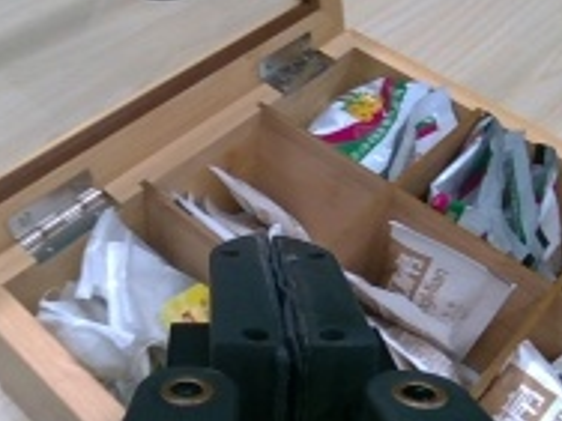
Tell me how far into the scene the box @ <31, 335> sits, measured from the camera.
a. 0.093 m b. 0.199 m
b.

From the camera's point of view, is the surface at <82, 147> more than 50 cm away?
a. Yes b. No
b.

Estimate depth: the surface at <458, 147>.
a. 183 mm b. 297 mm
b.

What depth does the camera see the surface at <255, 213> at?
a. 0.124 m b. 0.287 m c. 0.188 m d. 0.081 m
b.

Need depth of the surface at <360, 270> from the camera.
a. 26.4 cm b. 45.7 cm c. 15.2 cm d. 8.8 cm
a.

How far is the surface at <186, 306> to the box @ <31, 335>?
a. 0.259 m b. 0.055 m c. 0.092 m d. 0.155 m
b.

